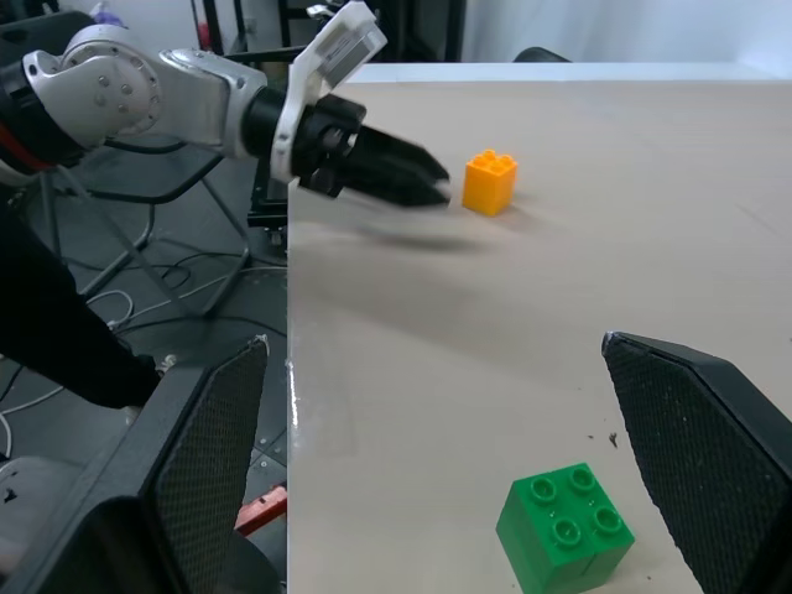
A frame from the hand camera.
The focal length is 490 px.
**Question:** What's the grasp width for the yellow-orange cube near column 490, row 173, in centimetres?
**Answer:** 3.9

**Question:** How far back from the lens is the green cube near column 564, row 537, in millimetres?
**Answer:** 164

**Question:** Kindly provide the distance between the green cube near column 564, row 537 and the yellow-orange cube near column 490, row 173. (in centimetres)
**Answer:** 26.8

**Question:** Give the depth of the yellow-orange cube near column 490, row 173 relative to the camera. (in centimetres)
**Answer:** 36.7

